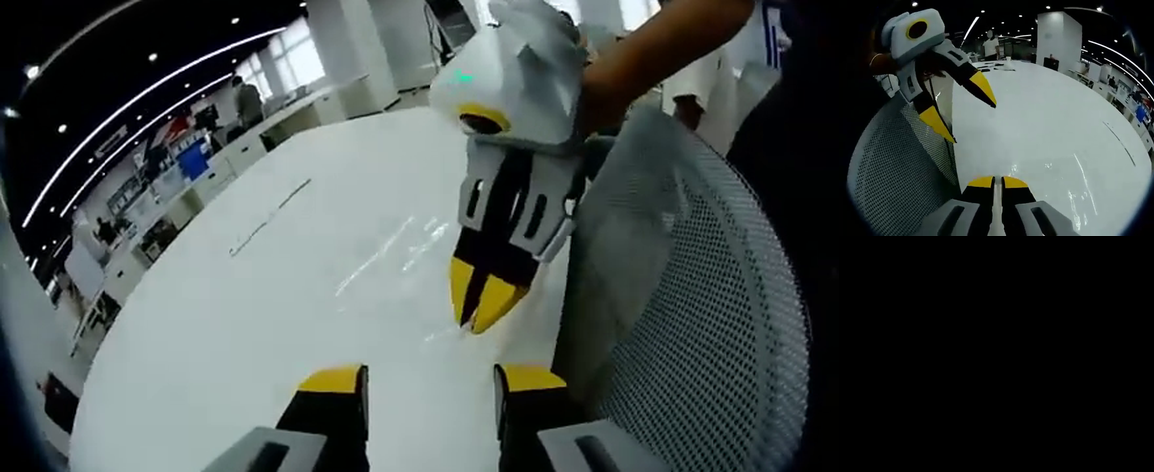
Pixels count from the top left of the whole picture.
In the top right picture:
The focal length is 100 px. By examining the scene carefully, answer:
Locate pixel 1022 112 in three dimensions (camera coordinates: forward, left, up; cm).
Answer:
(31.7, -8.1, 4.0)

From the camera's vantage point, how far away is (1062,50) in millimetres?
1556

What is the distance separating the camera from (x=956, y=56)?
0.349 feet

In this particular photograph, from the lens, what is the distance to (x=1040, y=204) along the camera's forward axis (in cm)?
4.9

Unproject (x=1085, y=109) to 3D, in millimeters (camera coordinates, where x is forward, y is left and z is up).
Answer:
(355, -420, 75)

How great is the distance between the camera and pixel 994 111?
1.052ft

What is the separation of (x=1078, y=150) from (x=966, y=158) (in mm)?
270

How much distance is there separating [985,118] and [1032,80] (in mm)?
481

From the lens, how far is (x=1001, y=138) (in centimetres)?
23.9

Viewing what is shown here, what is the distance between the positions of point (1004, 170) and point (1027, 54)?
5.376 m

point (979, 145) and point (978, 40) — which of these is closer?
point (979, 145)

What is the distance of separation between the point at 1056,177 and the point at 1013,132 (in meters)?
0.146

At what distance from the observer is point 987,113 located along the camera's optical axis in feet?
1.035

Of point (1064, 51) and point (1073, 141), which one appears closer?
point (1073, 141)

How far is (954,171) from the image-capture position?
7.28 inches

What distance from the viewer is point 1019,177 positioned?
0.550 feet

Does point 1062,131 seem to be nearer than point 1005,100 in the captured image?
Yes
